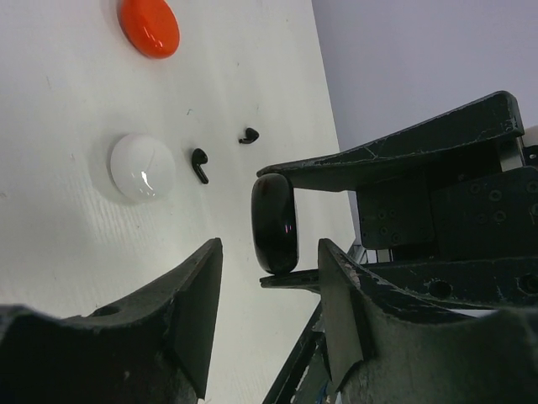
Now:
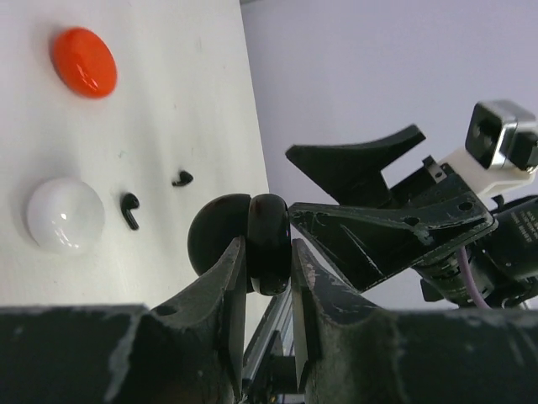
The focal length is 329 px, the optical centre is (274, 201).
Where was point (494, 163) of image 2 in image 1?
out of view
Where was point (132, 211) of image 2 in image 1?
[202, 166]
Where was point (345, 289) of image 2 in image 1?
on the gripper
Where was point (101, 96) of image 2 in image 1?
[166, 56]
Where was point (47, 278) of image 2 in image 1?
[131, 223]
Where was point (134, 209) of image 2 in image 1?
[203, 164]
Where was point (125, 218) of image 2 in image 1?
[196, 172]
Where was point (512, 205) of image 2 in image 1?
out of view
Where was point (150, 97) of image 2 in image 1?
[212, 55]
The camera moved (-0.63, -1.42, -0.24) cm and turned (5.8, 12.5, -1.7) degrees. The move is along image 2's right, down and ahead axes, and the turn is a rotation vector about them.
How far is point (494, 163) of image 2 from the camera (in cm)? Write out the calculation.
Match in image 1: out of view, so can't triangulate
Estimated depth ≈ 22.9 cm
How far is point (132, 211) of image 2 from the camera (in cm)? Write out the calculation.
Match in image 1: (202, 166)
Lens distortion: small
Corrected for the turn = (202, 166) rotated by (-5.8, -12.5, 1.7) degrees = (123, 195)
Parallax in y = 195 - 211 = -16 px
Pixels from centre = 195 - 201 = -6 px
Depth = (focal length × move down - pixels from centre × move ahead) / parallax = (329 × (-1.42) - (-6) × (-0.24)) / (-16) = (-467.18 - 1.44) / (-16) = -468.62 / (-16) = 29.3 cm
